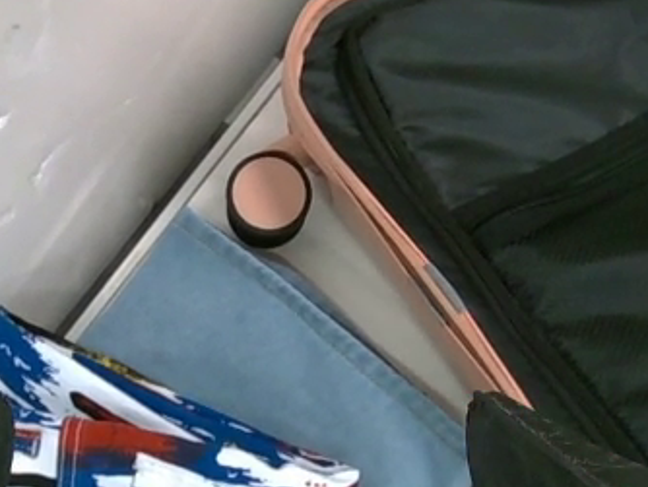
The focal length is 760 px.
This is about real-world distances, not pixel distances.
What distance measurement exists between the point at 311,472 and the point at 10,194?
237mm

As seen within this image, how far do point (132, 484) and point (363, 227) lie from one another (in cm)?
19.1

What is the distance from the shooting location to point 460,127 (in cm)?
47.9

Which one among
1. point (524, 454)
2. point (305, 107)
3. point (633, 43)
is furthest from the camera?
point (633, 43)

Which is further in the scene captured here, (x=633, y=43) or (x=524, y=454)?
(x=633, y=43)

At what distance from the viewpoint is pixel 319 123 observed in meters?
0.453

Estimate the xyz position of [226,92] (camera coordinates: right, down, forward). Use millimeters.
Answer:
(-83, -126, 651)

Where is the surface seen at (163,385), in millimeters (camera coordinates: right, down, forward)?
(-97, 86, 451)

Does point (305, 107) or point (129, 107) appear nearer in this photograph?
point (305, 107)

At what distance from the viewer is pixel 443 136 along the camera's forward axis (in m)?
0.475

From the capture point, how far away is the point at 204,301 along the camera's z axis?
0.468 meters

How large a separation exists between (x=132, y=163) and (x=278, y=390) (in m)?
0.217

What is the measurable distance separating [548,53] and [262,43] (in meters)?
0.261

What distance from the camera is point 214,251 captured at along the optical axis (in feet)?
1.568

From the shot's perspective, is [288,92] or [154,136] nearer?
[288,92]

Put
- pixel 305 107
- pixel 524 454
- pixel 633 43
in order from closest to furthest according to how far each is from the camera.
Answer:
pixel 524 454
pixel 305 107
pixel 633 43

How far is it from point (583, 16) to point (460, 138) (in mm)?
120

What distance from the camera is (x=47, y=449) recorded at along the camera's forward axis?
0.391 metres

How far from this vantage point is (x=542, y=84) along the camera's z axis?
19.55 inches

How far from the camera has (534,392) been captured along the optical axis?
15.32 inches

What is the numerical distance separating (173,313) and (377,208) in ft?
0.480

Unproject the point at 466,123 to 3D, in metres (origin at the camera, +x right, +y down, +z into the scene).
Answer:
(0.086, -0.072, 0.480)

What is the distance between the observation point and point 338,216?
1.684 ft
